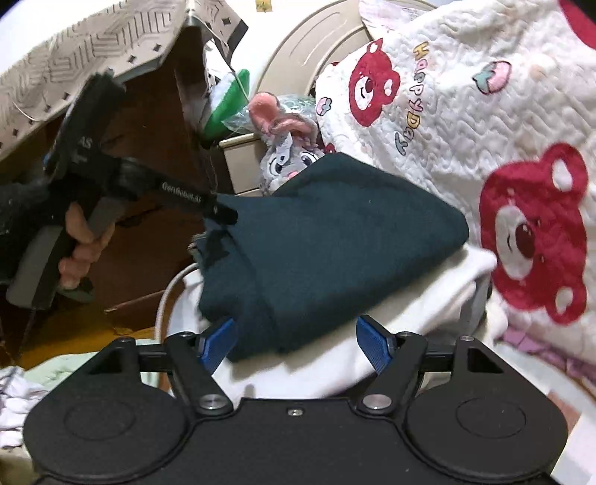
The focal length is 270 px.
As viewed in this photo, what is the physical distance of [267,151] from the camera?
2.296 ft

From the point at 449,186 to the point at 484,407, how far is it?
1.584 feet

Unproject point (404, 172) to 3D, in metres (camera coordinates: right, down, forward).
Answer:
(0.232, -0.181, 0.540)

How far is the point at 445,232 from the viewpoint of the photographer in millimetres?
238

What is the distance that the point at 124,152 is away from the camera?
17.78 inches

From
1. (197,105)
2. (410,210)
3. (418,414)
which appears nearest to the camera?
(418,414)

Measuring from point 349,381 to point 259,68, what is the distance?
1.139m

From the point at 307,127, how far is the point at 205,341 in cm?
65.7

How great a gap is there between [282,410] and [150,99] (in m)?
0.578

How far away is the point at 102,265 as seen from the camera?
1.697ft

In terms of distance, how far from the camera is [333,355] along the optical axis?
192mm

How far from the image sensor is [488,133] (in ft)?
1.031

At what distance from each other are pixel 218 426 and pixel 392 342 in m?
0.071

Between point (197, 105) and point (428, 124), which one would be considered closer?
point (428, 124)

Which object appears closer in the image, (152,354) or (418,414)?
(418,414)

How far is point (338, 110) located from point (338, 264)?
65.3 centimetres

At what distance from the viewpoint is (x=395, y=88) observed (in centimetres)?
48.6

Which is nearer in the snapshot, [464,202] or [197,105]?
[464,202]

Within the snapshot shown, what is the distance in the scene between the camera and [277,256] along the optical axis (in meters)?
0.213

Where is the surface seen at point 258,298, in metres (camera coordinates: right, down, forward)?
(-0.025, 0.028, 0.187)

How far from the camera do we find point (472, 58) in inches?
11.34

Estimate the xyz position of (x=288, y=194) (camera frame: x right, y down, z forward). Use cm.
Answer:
(-0.7, -7.6, 32.9)

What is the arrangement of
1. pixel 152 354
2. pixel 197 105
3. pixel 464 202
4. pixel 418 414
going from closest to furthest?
1. pixel 418 414
2. pixel 152 354
3. pixel 464 202
4. pixel 197 105
